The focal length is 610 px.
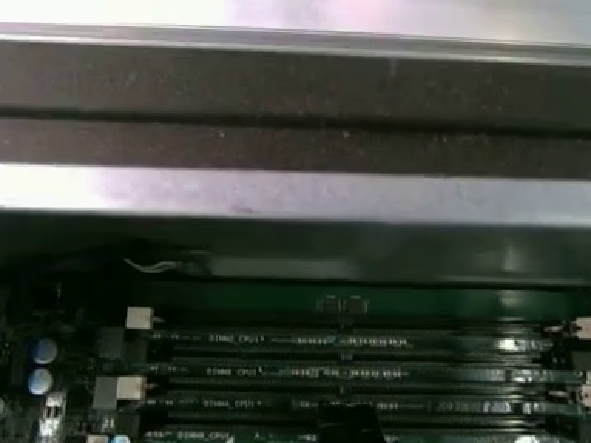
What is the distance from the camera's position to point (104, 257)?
18.2cm

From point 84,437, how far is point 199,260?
6.8cm

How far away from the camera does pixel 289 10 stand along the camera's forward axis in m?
0.256

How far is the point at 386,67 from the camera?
2.56 inches

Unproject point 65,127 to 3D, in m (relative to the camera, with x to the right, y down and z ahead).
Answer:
(-0.024, -0.010, 0.065)

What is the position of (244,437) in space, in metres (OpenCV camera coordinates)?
(-0.016, 0.068, 0.200)

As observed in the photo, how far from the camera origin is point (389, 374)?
204mm

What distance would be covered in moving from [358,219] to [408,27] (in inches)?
8.37

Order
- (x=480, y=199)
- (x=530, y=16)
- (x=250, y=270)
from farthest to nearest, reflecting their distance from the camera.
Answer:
(x=530, y=16), (x=250, y=270), (x=480, y=199)

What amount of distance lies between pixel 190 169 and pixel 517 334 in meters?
0.171

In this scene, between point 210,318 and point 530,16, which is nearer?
point 210,318

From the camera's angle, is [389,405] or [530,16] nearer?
[389,405]

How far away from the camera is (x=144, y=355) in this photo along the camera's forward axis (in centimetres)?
18.8

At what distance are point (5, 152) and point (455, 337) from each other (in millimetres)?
171

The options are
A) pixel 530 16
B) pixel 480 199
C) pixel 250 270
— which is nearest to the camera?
pixel 480 199

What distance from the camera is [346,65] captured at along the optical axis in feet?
0.213

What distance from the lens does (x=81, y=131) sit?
0.213 ft

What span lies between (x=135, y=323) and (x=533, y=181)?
0.488 ft

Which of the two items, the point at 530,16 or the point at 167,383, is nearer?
the point at 167,383

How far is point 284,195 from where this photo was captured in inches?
2.53

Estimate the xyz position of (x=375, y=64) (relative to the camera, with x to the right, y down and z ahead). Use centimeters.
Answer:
(0.9, -1.7, 6.5)

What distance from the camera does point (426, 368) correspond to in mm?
204

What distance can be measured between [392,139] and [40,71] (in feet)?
0.125
